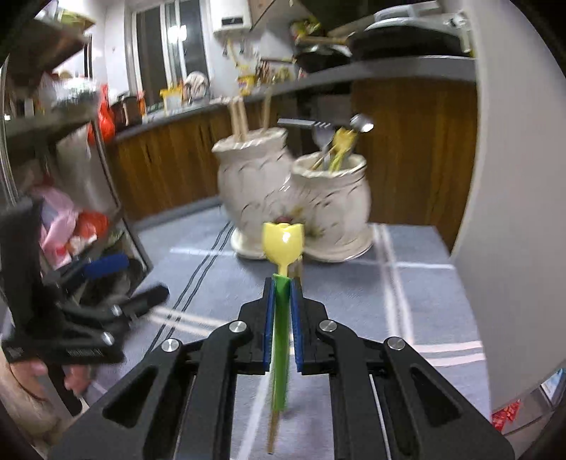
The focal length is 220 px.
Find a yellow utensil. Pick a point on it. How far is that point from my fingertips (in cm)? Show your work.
Where the fingertips would meet: pixel (282, 292), depth ~ 12.9 cm
Yellow utensil: pixel (282, 240), depth ~ 14.3 cm
Forward = object depth - fingertip depth = 14.3 - 12.9 = 1.4 cm
Right of the fingertips ~ 0.0 cm
Down from the fingertips ~ -3.1 cm
Distance = sqrt(forward**2 + right**2 + down**2) = sqrt(1.4**2 + 0.0**2 + (-3.1)**2) = 3.4 cm
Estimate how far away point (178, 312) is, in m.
0.224
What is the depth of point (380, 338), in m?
0.169
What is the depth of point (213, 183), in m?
1.555
